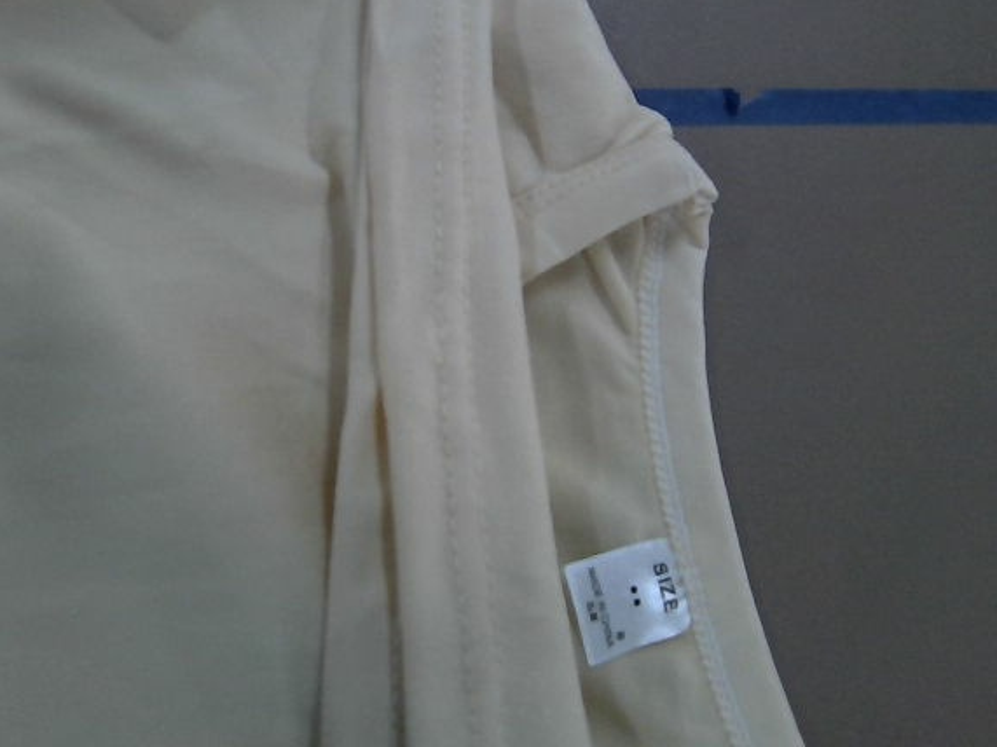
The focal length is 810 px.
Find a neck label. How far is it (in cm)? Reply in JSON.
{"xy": [627, 606], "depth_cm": 16.7}
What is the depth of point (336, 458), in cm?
16.3
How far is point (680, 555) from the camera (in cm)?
17.2
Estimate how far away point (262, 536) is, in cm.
15.6
